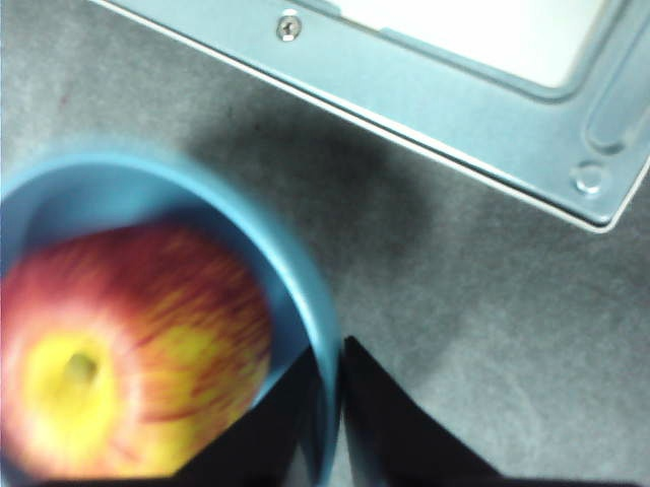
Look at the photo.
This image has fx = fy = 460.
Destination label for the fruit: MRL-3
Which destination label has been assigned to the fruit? The label is MRL-3.
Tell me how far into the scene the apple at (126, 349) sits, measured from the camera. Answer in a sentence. The camera's distance to the apple at (126, 349) comes out to 10.4 cm.
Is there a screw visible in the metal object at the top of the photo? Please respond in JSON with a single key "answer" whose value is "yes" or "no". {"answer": "yes"}
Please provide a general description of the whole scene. A red and yellow apple sits inside a round blue container on the left, above a mottled grey surface. Part of a flat metal object with a pale panel is visible at the upper right. Blurry dark shapes appear at the bottom edge, overlapping the rim of the container.
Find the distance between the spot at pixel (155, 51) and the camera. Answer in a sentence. Along the camera's viewing axis, the spot at pixel (155, 51) is 17.2 cm out.
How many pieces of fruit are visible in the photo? There is one piece of fruit visible.
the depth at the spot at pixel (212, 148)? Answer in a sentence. In this image, the depth of the spot at pixel (212, 148) is roughly 16.7 cm.
